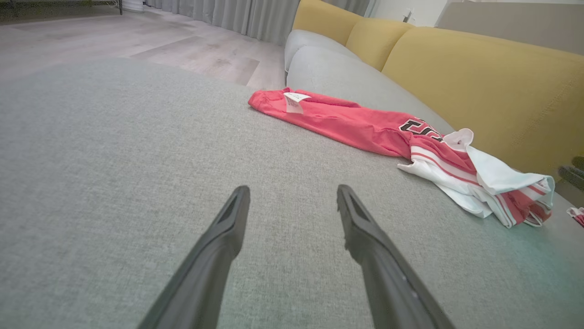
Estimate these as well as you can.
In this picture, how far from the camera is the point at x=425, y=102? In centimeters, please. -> Relative to the camera, the point at x=425, y=102 sits at a depth of 103.0 centimeters.
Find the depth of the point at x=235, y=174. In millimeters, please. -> Measured from the camera, the point at x=235, y=174 is 198 millimeters away.
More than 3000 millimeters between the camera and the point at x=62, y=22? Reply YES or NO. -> NO.
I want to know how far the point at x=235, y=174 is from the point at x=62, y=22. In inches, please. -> Between the point at x=235, y=174 and the point at x=62, y=22, the distance is 92.0 inches.
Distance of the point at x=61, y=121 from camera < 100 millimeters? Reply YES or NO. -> NO.
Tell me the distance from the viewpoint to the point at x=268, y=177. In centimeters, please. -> In this image, the depth of the point at x=268, y=177 is roughly 20.6 centimeters.
